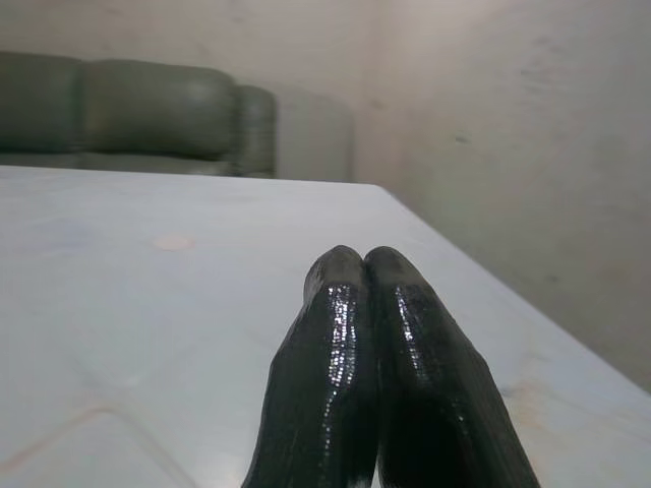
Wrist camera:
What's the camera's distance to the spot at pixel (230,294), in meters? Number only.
0.389
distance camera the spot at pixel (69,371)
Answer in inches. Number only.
10.5
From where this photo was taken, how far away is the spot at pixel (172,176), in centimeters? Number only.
88.6
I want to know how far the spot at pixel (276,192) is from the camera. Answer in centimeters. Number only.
84.5
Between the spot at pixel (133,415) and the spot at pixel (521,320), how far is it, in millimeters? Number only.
349
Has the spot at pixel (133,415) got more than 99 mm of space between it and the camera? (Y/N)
Y.
